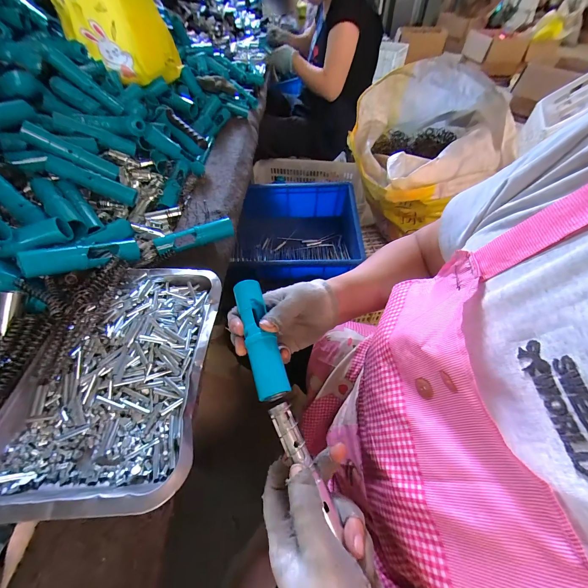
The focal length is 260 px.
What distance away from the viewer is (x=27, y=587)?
7.42 inches

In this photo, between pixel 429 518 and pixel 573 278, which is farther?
pixel 429 518

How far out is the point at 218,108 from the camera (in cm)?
72.0

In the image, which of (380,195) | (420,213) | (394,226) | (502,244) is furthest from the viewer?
(394,226)

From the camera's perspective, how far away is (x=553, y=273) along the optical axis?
0.542 feet

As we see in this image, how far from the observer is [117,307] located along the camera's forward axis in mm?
305

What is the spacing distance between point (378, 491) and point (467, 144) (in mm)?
689

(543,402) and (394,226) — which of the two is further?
(394,226)

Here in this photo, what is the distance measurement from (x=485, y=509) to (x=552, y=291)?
139 mm

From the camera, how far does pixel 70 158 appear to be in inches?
16.50

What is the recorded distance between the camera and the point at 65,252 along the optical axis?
31.3 cm

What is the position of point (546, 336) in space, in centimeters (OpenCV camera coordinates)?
(15.4, 2.6, 16.1)

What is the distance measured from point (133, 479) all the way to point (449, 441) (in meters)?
0.254

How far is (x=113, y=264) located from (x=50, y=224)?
0.078 m

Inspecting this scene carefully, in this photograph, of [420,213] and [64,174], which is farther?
[420,213]

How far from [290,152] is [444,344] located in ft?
4.509

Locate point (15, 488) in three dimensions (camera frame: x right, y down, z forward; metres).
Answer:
(-0.227, 0.159, 0.215)

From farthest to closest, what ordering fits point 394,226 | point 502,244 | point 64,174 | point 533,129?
point 533,129, point 394,226, point 64,174, point 502,244

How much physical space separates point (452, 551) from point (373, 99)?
0.862 metres

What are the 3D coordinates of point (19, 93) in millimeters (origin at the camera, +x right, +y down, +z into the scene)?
(-457, -333, 439)

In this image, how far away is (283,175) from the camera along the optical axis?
134.6cm

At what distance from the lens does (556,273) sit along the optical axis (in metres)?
0.164

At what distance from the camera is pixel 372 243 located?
0.960 meters
